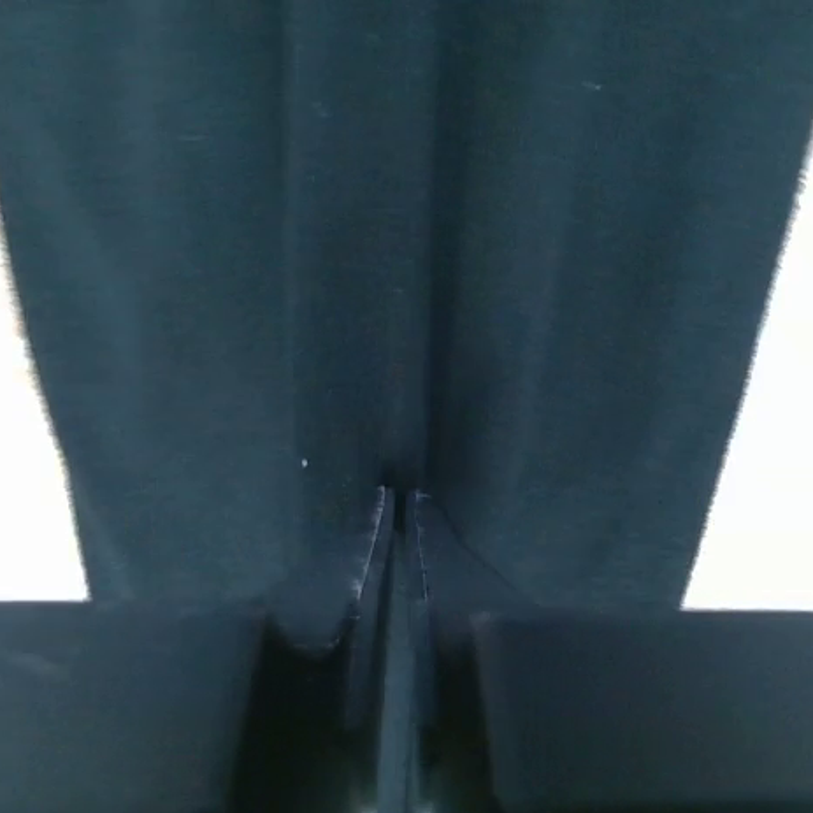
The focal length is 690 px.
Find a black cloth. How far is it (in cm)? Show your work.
Pixel: (341, 246)
Edges: (21, 303), (764, 303)
Size in pixels = 764 − 21 = 743 px
True size ≈ 15.8 cm
Depth = focal length × true size ÷ size in pixels = 690 × 15.8 ÷ 743 = 14.7 cm
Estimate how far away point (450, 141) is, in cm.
13.0
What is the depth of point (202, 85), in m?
0.127
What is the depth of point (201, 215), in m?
0.138
